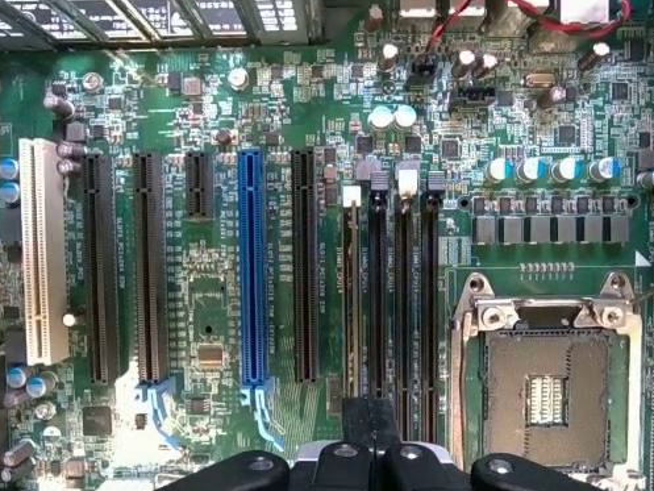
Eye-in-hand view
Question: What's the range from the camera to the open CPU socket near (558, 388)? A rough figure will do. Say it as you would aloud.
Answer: twenty-one centimetres

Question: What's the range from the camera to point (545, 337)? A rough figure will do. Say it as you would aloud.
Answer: twenty-one centimetres

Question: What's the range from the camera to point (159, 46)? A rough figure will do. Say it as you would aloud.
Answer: twenty-one centimetres

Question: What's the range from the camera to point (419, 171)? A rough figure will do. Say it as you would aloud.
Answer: nineteen centimetres

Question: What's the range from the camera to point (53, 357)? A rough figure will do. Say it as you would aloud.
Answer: twenty centimetres

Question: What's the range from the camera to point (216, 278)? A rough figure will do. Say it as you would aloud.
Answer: twenty-one centimetres

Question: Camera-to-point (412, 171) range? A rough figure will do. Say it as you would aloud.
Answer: nineteen centimetres

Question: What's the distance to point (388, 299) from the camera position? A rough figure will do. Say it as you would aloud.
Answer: twenty-one centimetres

